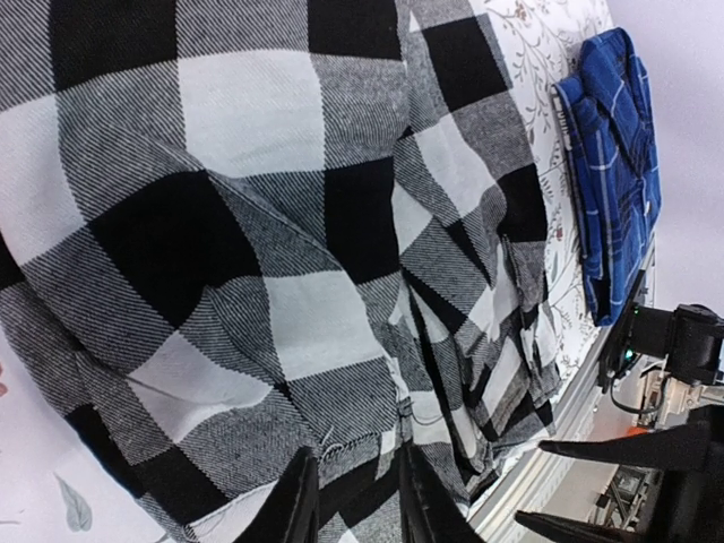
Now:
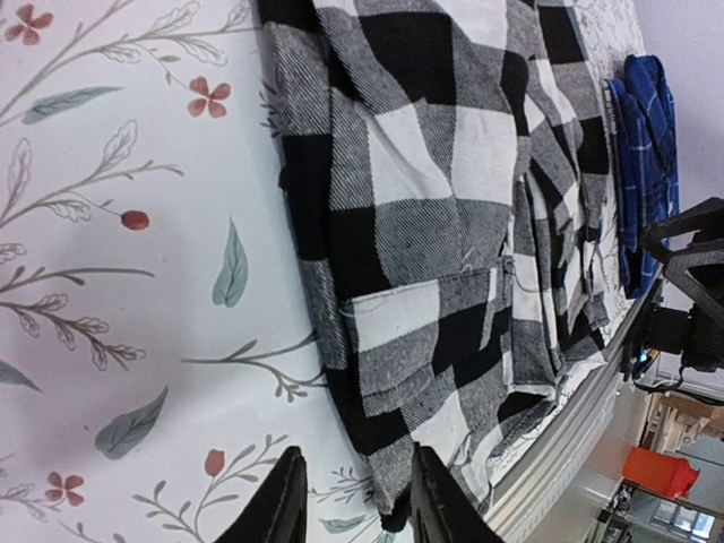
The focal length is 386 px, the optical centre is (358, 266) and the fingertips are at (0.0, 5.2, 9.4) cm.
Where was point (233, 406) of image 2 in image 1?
out of view
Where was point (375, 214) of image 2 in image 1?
[181, 450]
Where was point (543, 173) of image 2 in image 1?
[434, 293]
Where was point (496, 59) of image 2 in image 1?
[312, 188]
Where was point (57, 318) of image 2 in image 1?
out of view
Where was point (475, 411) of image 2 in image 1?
[376, 538]
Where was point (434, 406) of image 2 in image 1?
out of view
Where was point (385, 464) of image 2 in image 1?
out of view
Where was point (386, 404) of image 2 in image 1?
out of view
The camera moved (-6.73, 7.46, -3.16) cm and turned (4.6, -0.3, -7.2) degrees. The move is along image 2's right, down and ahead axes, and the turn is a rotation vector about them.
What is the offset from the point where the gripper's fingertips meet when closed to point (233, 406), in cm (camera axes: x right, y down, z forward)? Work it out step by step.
Same point in image 1: out of view, so can't triangulate
Depth by eye ≈ 11.9 cm
Right of the camera ≈ -4.2 cm
Down from the camera ≈ 4.7 cm
Offset = (right, down, depth) − fingertips = (-4.2, 4.7, 11.9) − (0.0, 5.2, 9.4) = (-4.2, -0.5, 2.5) cm
Between the fingers? no
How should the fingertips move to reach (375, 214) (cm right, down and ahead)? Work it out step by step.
Same point in image 1: (181, 450)
Lens distortion: too large to triangulate
Depth by eye ≈ 12.8 cm
Right of the camera = (x − centre x) × depth ÷ focal length = (375 − 358) × 12.8 ÷ 386 = 0.6 cm
Down from the camera = (y − centre y) × depth ÷ focal length = (214 − 266) × 12.8 ÷ 386 = -1.7 cm
Offset = (right, down, depth) − fingertips = (0.6, -1.7, 12.8) − (0.0, 5.2, 9.4) = (0.6, -6.9, 3.4) cm
Between the fingers? no
